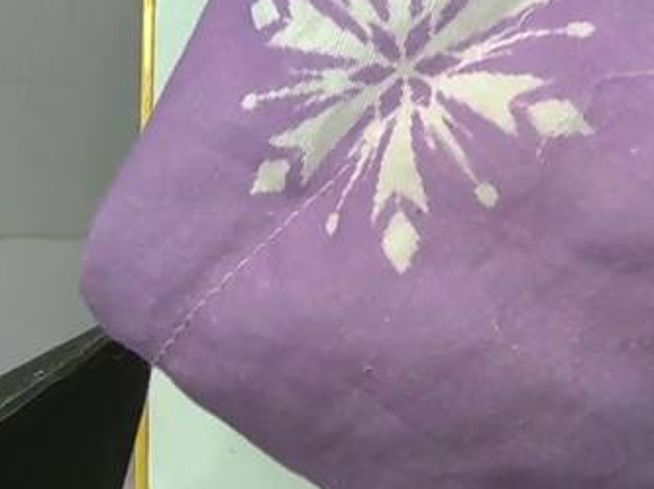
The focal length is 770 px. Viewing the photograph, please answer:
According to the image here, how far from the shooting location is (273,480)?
35.7 centimetres

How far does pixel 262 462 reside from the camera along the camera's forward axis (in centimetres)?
35.8

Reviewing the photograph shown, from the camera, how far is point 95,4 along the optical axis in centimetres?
38.9

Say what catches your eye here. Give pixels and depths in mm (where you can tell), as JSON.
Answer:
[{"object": "purple snowflake fabric", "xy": [592, 165]}, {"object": "yellow-framed whiteboard", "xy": [189, 431], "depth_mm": 365}]

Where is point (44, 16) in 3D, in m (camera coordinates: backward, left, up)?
(-0.380, 0.136, 0.110)

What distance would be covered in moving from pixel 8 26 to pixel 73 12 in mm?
31

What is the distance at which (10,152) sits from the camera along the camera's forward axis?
16.54 inches

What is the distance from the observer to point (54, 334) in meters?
0.42

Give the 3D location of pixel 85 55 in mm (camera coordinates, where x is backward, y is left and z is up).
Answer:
(-405, 124, 97)

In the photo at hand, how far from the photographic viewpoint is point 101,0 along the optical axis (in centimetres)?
38.9

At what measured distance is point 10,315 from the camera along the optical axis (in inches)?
16.35

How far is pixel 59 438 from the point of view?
112mm
